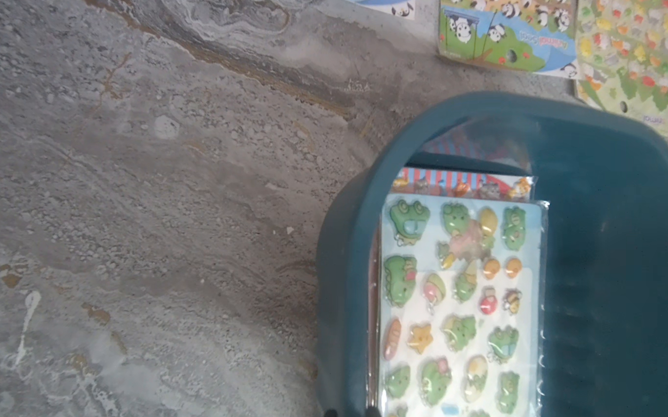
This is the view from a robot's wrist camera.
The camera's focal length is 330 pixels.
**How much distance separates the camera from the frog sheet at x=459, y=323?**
14.0 cm

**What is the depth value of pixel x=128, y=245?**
14.8 cm

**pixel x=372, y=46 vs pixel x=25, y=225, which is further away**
Pixel x=372, y=46

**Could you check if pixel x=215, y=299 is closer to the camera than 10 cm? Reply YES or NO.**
NO

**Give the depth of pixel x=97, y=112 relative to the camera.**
15.1 cm

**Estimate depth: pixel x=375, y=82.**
18.1 cm

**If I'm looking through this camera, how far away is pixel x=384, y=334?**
12.8 cm

